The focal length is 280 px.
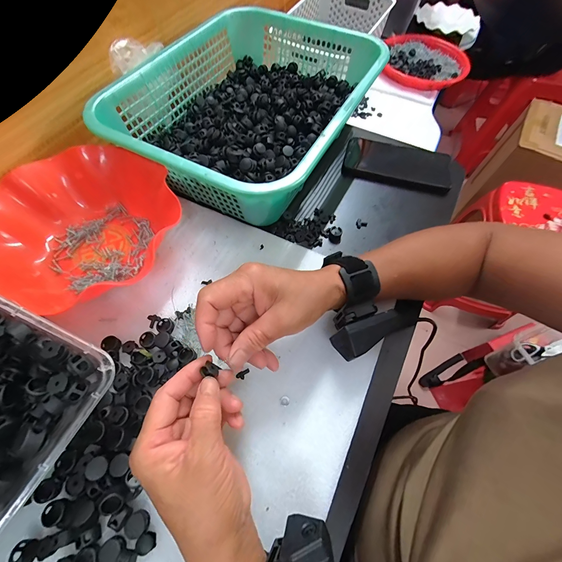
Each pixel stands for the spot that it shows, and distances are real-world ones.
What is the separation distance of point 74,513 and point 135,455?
0.106 m

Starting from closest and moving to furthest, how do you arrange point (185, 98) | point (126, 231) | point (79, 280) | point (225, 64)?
point (79, 280), point (126, 231), point (185, 98), point (225, 64)

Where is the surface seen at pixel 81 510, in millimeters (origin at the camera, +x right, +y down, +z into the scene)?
(-159, 183, 220)

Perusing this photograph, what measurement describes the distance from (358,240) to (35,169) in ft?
1.380

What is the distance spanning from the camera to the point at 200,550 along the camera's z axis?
6.48 inches

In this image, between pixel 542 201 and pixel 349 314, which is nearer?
pixel 349 314

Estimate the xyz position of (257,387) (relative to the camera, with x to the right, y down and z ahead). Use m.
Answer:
(-0.023, 0.106, 0.275)

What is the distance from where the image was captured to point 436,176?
1.348 feet

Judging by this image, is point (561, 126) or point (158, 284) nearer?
point (158, 284)

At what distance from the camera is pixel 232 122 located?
16.02 inches

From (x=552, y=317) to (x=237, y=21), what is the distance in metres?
0.608

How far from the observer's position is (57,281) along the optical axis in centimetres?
31.8

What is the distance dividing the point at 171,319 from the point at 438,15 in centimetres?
110.2

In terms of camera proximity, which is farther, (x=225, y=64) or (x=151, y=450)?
(x=225, y=64)

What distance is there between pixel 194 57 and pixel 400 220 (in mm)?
412

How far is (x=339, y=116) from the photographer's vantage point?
34.0cm

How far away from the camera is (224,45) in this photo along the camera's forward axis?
48.1cm

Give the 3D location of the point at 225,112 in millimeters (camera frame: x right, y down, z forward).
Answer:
(-85, -258, 426)

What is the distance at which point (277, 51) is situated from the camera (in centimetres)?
50.0

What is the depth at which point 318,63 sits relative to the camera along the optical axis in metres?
0.483

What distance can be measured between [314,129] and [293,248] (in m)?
0.191

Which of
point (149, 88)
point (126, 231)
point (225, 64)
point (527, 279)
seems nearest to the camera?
point (527, 279)

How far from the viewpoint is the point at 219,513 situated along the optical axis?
16.7cm
